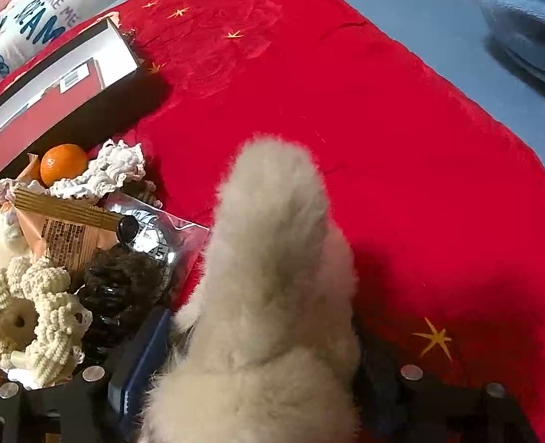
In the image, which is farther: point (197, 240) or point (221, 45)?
point (221, 45)

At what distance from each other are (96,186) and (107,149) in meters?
0.055

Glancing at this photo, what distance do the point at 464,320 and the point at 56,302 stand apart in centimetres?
15.7

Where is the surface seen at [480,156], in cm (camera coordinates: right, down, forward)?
(11.3, -3.6, 13.8)

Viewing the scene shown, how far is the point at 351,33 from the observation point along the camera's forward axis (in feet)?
0.693

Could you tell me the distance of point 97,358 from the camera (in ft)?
0.325

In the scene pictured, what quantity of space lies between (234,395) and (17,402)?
0.058 metres

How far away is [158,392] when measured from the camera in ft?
0.235

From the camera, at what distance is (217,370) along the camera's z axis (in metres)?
0.068

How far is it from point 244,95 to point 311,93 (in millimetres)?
45

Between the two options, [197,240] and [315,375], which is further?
[197,240]

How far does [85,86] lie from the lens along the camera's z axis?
263 mm

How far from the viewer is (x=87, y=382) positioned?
6.4 centimetres

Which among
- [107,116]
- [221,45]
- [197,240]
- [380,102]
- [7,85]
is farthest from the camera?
[7,85]

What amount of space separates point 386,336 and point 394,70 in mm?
171

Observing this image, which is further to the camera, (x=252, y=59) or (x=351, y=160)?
(x=252, y=59)

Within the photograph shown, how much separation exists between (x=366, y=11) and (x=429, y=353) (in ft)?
1.083

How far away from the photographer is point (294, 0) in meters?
0.248

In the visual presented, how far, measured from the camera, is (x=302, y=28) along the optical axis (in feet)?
0.737

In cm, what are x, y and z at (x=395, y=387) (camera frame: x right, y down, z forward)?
(3.3, 4.3, 6.8)

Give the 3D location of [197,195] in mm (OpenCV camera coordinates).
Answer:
(-40, -14, 163)

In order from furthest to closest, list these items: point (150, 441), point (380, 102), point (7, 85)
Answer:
point (7, 85)
point (380, 102)
point (150, 441)

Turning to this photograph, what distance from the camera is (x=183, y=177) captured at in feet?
0.563
